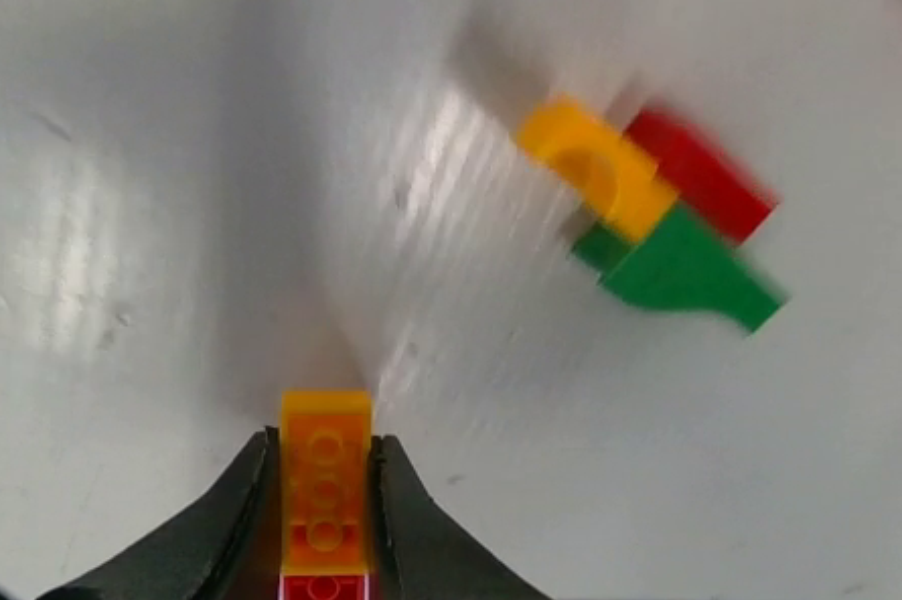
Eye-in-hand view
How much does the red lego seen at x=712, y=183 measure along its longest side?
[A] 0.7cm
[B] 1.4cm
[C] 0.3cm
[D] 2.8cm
D
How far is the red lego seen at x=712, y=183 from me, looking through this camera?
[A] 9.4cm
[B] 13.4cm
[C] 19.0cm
B
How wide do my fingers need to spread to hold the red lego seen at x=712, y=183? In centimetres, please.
1.0cm
